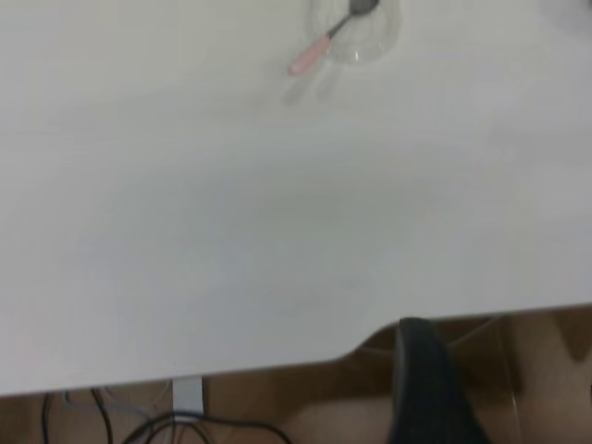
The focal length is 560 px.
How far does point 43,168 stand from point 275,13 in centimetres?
26.1

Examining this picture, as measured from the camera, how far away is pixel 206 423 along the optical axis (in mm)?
1232

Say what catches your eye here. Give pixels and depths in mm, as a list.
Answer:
- pink spoon (306, 60): 536 mm

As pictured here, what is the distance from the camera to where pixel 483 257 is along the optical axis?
1.555 ft

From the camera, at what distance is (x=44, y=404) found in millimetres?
1285

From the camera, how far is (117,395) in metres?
1.261

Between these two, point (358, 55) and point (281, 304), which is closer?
point (281, 304)

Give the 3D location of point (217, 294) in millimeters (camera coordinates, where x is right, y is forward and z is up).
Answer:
(-70, 469, -55)

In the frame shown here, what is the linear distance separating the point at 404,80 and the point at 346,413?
88.1 centimetres

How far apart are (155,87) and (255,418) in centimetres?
88.5

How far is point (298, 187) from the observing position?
1.634 feet

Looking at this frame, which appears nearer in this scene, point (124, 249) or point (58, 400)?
point (124, 249)

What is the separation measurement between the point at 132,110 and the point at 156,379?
0.801ft

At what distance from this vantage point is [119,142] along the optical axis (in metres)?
0.515

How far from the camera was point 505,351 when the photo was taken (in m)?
1.257

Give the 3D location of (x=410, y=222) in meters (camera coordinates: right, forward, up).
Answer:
(0.092, 0.485, 0.005)

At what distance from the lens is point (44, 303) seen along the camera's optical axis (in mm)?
469

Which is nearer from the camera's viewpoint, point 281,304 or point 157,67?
point 281,304
